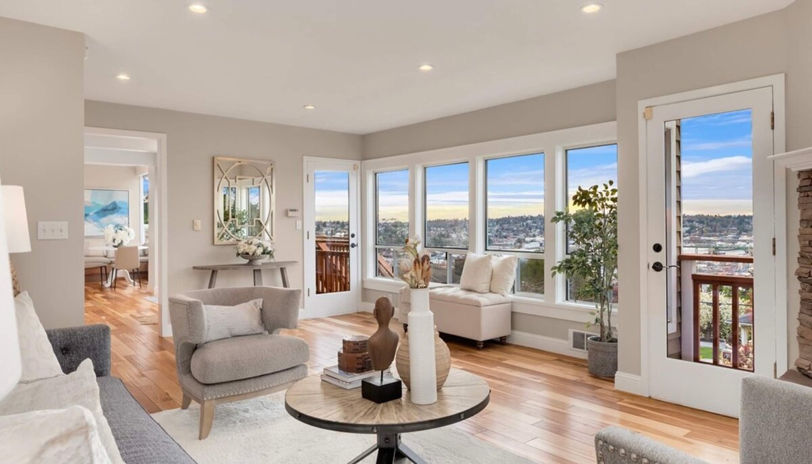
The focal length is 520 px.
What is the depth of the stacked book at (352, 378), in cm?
234.6
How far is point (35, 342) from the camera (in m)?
2.23
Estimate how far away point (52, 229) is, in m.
3.25
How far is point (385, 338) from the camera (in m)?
2.20
